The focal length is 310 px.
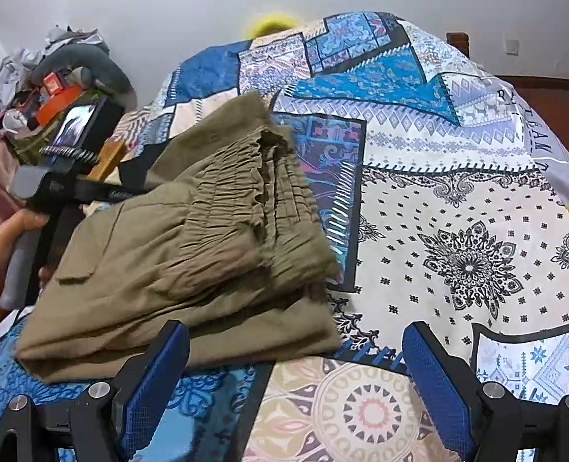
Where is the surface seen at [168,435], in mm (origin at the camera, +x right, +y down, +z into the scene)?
(-51, 87, 107)

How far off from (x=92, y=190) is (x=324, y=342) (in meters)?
0.23

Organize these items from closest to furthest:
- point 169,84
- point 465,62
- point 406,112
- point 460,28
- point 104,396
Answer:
point 104,396 < point 406,112 < point 465,62 < point 169,84 < point 460,28

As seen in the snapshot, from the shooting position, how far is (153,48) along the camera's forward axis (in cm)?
138.3

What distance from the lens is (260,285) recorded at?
0.484 feet

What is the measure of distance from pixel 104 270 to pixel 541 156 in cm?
48.1

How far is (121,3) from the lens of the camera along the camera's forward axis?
115.8 centimetres

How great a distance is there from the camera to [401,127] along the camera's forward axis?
37.7cm

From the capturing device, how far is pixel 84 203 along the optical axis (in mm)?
240

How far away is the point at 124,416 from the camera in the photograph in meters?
0.06

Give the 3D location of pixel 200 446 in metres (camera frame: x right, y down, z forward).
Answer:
(-0.036, 0.089, 0.105)

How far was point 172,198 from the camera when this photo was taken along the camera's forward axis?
0.585ft

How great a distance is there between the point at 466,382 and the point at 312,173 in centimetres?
29.5

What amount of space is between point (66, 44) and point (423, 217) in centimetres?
186.5

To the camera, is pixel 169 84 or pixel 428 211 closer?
pixel 428 211

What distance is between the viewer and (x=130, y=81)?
4.994ft

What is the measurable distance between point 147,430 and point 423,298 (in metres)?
0.18

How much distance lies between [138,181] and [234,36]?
1.19m

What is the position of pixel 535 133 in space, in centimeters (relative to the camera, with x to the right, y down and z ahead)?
(36.5, -15.0, 33.4)

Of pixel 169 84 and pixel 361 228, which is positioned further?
pixel 169 84

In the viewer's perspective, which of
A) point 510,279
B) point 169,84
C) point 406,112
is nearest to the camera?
point 510,279

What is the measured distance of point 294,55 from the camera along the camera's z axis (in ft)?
2.19
